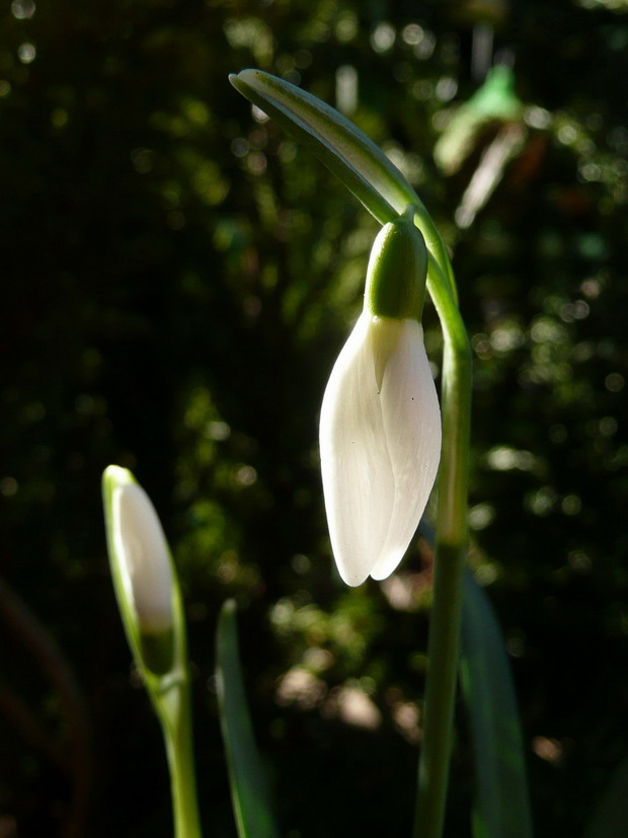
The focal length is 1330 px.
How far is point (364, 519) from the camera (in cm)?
10.8
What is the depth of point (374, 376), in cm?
10.6
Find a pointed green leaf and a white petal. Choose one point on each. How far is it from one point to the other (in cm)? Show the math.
Pointed green leaf: pixel (342, 153), depth ≈ 11.5 cm
White petal: pixel (355, 459), depth ≈ 10.7 cm
Offset in the image plane ≈ 2.6 cm
Depth offset = 11.5 − 10.7 = 0.8 cm
Distance = √(offset in the image plane² + depth offset²) = √(2.6² + 0.8²) = 2.7 cm
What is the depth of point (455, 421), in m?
0.119
